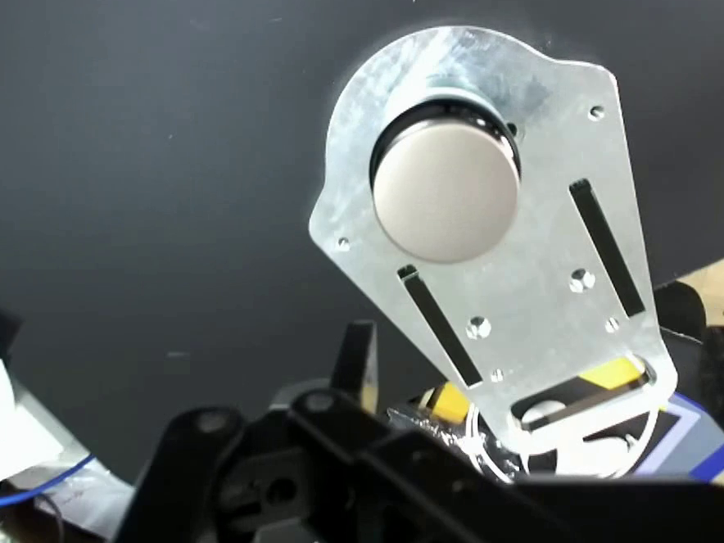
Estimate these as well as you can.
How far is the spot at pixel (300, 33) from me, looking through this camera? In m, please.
0.328 m
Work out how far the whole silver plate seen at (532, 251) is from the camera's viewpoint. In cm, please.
34.6 cm
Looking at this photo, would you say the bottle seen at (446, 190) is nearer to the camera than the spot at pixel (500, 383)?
yes
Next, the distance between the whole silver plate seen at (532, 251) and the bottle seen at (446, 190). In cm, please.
14.2 cm
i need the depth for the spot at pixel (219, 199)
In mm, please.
373 mm
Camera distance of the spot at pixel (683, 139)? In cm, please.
32.6 cm
